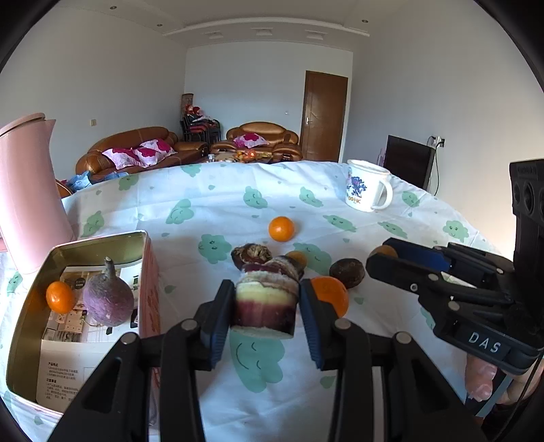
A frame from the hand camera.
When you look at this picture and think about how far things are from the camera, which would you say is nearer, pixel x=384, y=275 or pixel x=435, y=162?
pixel x=384, y=275
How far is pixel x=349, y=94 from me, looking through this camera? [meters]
~3.38 metres
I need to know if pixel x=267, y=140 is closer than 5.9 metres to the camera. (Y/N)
Y
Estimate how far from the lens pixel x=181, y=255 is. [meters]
~0.25 metres
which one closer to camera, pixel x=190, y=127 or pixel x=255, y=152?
pixel x=255, y=152
